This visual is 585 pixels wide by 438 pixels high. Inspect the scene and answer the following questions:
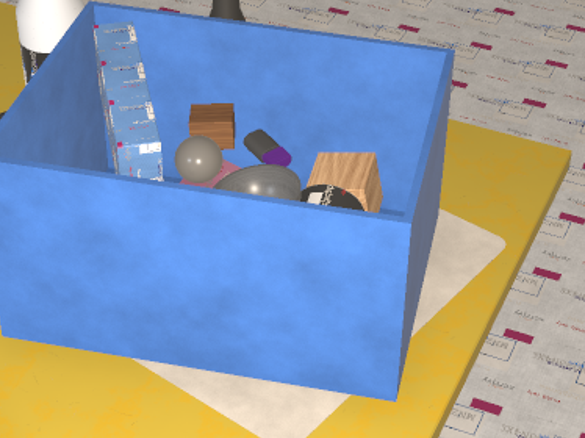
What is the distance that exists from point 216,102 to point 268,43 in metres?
0.104

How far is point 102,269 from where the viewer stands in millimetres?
1228

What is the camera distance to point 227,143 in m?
1.369

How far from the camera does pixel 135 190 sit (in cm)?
115.9

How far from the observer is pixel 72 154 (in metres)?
1.410

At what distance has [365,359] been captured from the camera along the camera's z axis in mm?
1223

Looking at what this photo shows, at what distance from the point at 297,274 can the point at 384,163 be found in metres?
0.304

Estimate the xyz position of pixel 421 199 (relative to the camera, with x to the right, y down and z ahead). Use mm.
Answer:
(119, -18, 1186)

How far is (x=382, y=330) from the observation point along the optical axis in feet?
3.923

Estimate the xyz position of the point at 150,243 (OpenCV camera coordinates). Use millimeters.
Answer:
(-129, 22, 1194)

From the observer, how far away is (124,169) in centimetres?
122.8

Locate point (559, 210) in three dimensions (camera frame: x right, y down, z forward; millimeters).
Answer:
(603, -19, 2898)

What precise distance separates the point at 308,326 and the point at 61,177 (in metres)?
0.264

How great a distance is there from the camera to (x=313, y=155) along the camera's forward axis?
4.781 ft

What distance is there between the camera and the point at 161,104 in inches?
57.54
